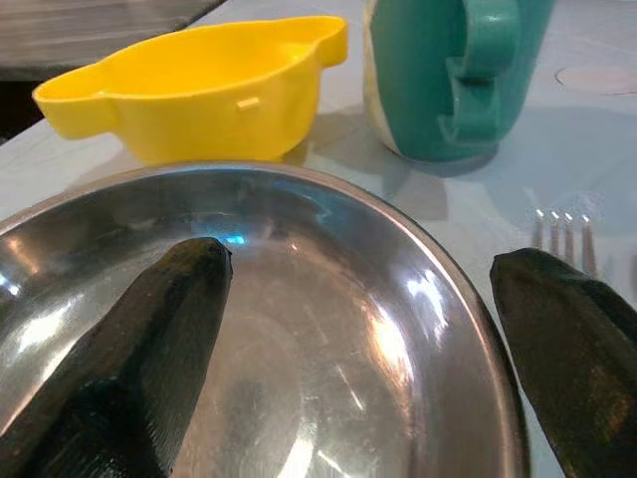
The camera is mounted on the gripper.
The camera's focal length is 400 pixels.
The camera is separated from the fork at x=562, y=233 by 16.0 cm.
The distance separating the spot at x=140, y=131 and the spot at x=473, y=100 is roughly 12.7 cm.
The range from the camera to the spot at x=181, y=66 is 22.9 cm.
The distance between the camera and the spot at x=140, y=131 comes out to 16.2 cm.
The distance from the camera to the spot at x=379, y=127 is 20.3 cm.
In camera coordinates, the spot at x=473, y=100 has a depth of 14.3 cm.
